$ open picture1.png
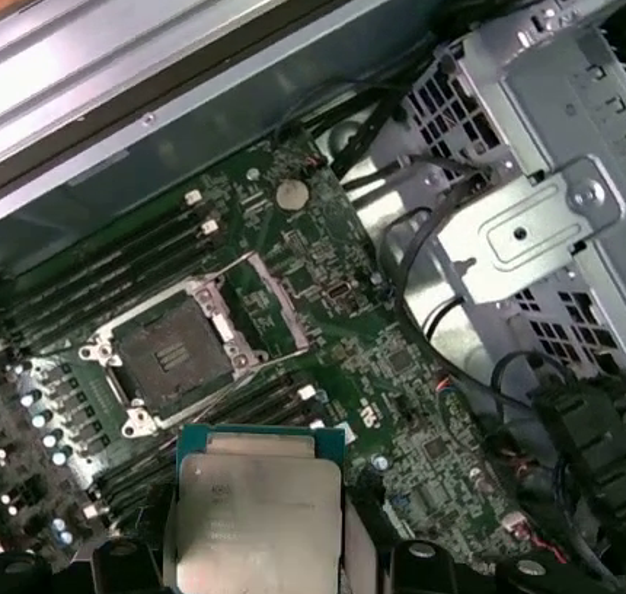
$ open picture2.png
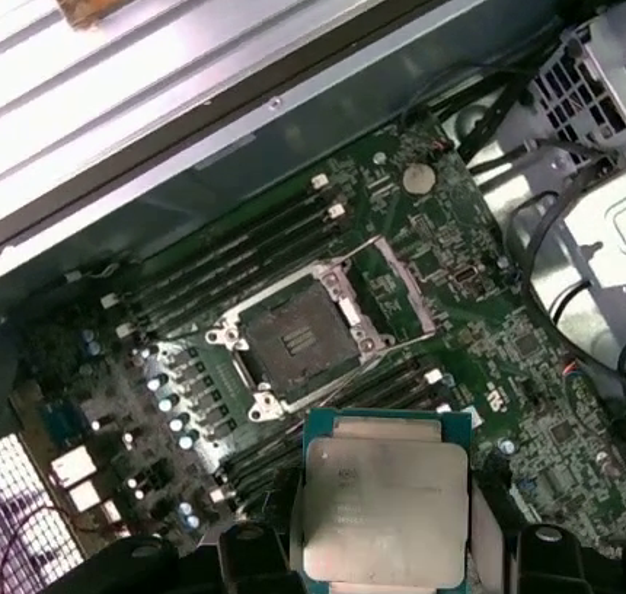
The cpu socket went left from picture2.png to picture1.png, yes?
yes
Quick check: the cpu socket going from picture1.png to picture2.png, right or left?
right
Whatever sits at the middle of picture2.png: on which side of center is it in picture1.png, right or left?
left
